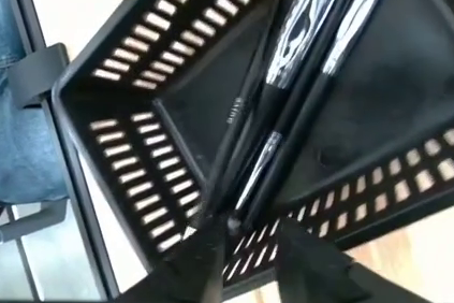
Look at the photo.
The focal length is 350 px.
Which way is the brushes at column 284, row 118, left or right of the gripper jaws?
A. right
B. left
A. right
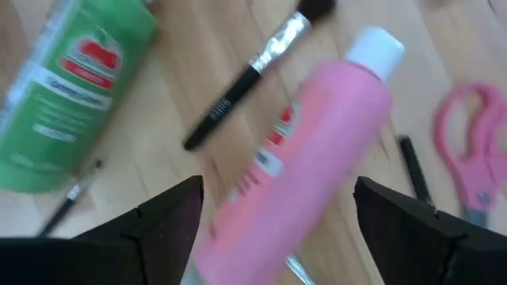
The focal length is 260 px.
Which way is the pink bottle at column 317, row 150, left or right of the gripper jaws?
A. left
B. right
B. right
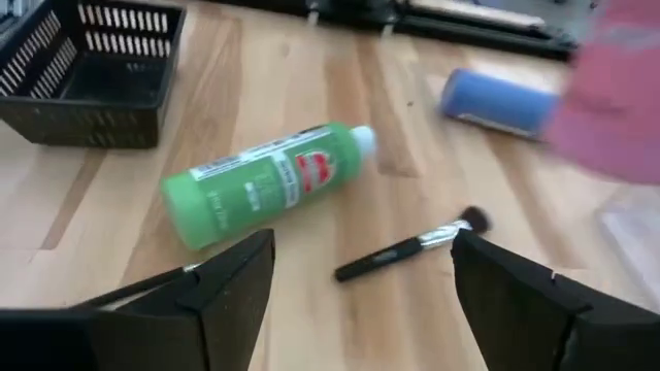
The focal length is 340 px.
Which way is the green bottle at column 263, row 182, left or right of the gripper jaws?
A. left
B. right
A. left
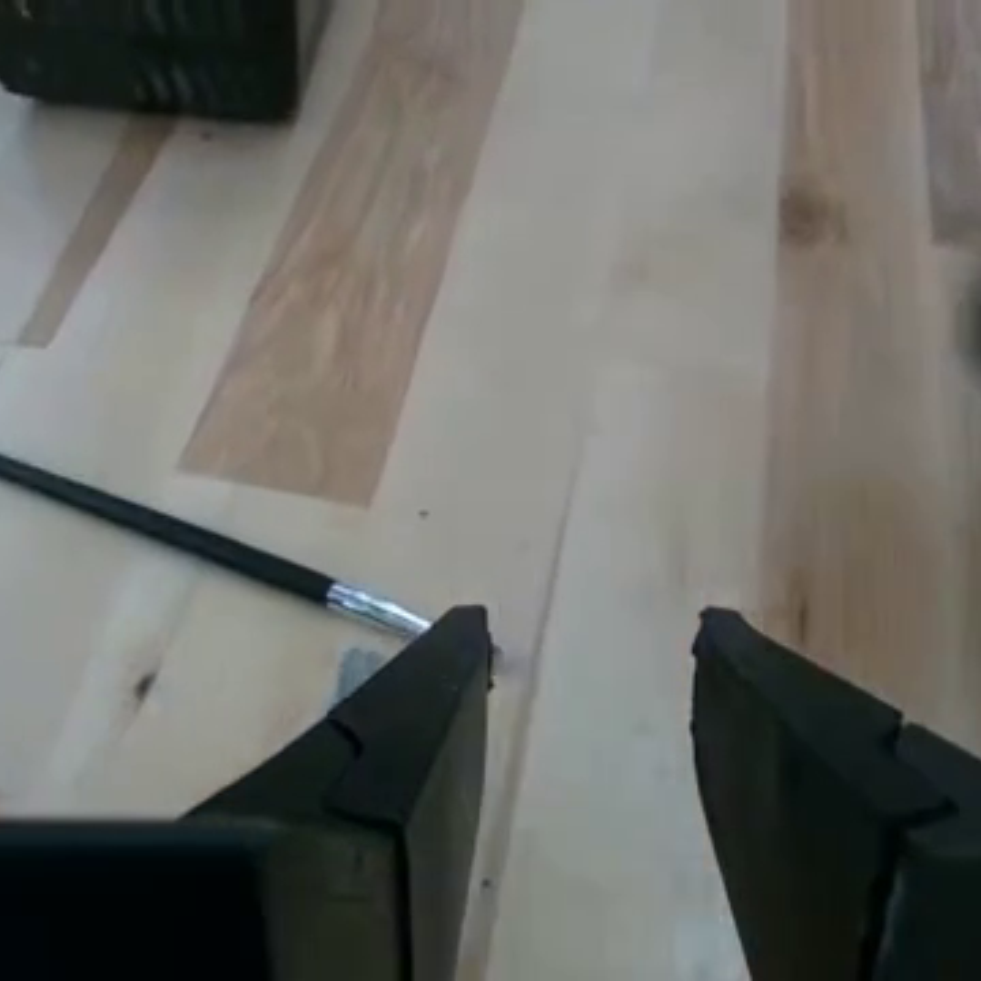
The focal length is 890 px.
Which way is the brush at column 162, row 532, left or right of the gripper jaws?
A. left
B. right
A. left
